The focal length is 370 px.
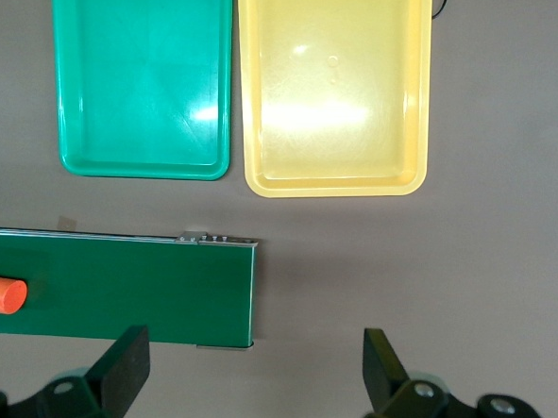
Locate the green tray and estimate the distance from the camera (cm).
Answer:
(145,72), 54.4 cm

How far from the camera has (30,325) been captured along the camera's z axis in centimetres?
53.6

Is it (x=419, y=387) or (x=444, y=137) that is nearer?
(x=419, y=387)

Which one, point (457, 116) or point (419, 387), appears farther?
point (457, 116)

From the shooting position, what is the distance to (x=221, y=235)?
1.885 ft

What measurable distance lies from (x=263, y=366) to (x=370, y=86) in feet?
1.561

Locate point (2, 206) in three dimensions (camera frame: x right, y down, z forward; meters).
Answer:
(-0.440, -0.005, 0.581)

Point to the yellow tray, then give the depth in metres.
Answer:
(334, 79), 0.536 metres

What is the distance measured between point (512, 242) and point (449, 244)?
0.097 metres

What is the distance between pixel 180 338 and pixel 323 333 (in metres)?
0.224

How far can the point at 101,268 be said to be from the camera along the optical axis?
521 millimetres

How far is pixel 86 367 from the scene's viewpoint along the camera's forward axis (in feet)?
2.019

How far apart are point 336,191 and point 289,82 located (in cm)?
17.5

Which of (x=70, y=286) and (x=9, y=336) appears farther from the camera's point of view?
(x=9, y=336)

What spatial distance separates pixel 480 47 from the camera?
0.522 meters

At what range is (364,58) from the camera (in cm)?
53.0

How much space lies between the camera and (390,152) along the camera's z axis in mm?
549

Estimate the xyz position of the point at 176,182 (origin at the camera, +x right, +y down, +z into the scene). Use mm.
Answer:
(-159, -41, 566)

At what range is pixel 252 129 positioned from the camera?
529 mm
